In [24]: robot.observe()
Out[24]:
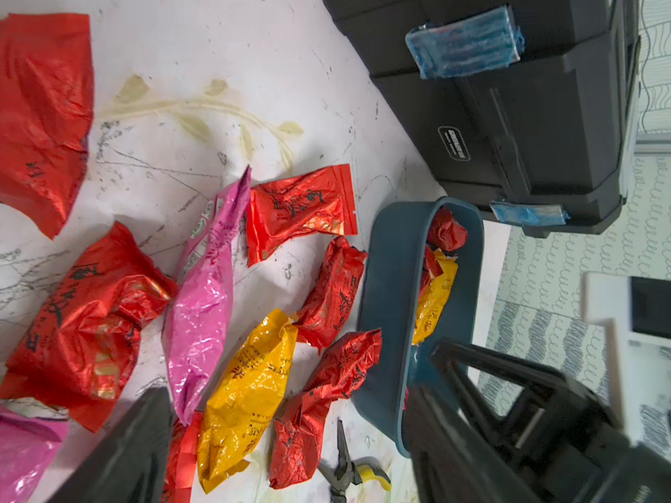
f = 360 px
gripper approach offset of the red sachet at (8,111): 8.4cm
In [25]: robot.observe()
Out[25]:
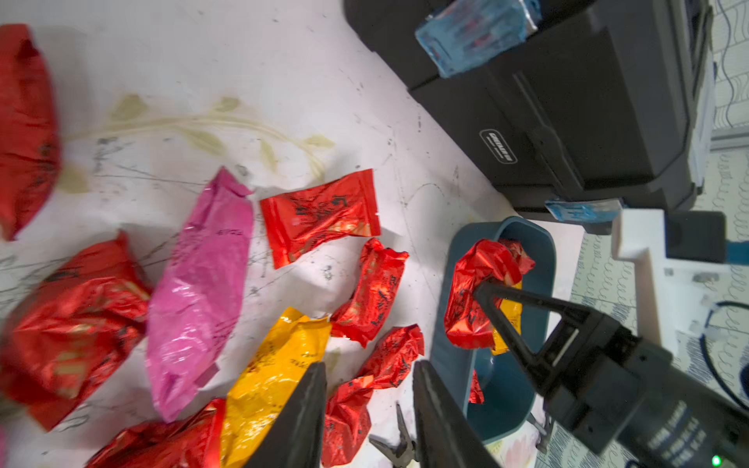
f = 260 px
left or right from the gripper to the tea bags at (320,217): Left
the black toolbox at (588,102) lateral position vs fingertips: Right: 17.1cm
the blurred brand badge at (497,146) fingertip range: 28.0cm
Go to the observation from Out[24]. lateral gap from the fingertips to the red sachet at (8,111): Left: 11.3cm
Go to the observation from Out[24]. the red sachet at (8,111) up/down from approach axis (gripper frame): Up: 5.2cm
